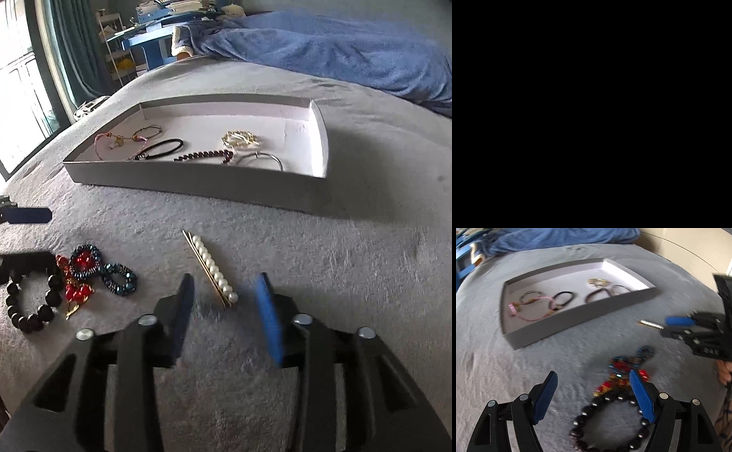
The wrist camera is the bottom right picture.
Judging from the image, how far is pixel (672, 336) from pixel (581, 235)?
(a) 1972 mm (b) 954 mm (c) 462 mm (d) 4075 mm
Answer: (b)
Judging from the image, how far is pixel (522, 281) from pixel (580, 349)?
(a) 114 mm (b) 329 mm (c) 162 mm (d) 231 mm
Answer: (d)
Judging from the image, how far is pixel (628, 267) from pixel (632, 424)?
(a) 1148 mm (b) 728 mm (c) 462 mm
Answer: (c)
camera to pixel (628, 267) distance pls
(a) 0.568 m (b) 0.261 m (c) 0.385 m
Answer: (c)
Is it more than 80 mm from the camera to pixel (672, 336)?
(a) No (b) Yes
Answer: (b)
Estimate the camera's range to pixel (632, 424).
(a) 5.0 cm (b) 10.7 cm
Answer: (b)
